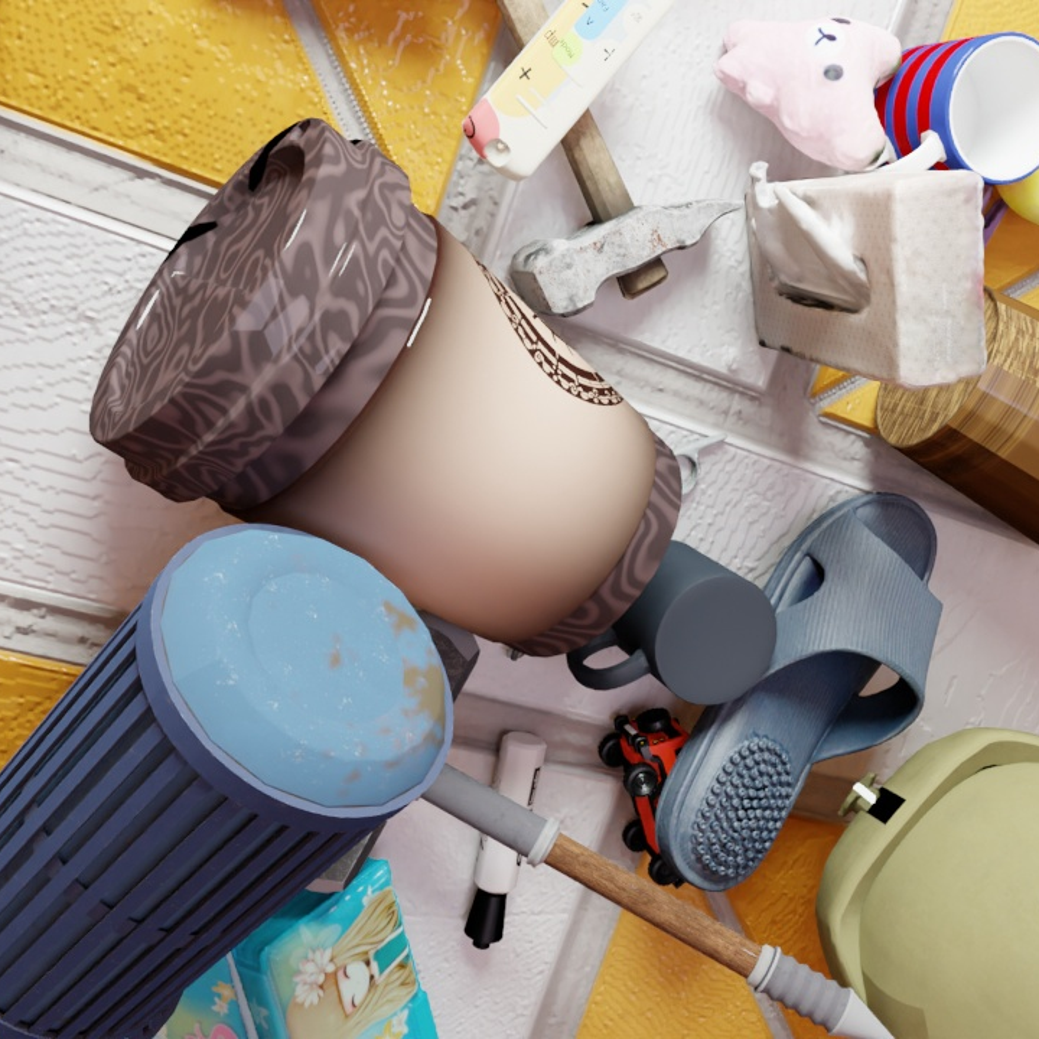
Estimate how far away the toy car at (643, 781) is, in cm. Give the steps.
Edges: (663, 707), (659, 884)
Physical size across the view: about 10.1 cm
Size in pixels = sqrt((663 - 659)^2 + (884 - 707)^2) = 177 px
Focal length: about 1320 px
Depth = focal length * physical size / size in pixels = 1320 * 10.1 / 177 = 75.3 cm
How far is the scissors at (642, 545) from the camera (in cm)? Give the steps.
Edges: (705, 438), (547, 656)
Physical size across the view: about 14.8 cm
Size in pixels = sqrt((705 - 547)^2 + (656 - 438)^2) = 269 px
Depth = focal length * physical size / size in pixels = 1320 * 14.8 / 269 = 72.6 cm
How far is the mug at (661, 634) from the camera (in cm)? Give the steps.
Edges: (709, 558), (589, 688)
Physical size across the view: about 9.6 cm
Size in pixels = sqrt((709 - 589)^2 + (688 - 558)^2) = 177 px
Depth = focal length * physical size / size in pixels = 1320 * 9.6 / 177 = 71.6 cm
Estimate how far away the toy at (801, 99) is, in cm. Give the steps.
Edges: (714, 66), (898, 66)
Physical size across the view: about 9.4 cm
Size in pixels = 898 - 714 = 184 px
Depth = focal length * physical size / size in pixels = 1320 * 9.4 / 184 = 67.4 cm
